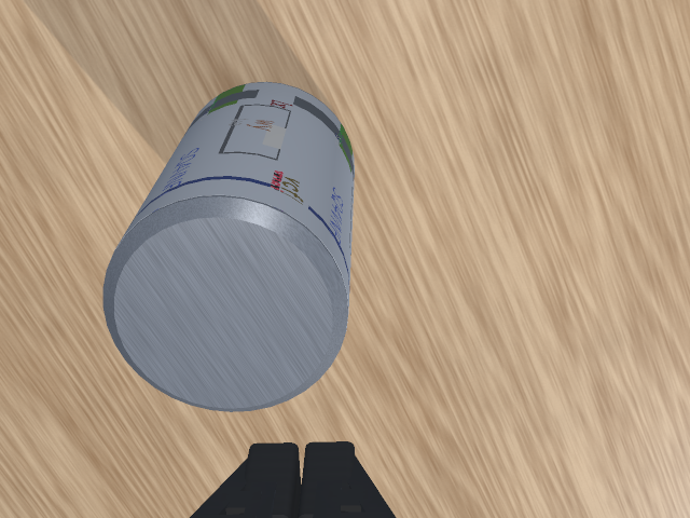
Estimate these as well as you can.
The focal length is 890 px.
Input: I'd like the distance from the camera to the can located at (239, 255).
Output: Approx. 22.9 centimeters
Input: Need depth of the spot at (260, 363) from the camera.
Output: Approx. 24.3 centimeters
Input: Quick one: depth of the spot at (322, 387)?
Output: Approx. 39.2 centimeters
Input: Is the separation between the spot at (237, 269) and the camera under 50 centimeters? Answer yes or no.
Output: Yes
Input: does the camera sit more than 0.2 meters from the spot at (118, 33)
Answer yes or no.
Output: Yes
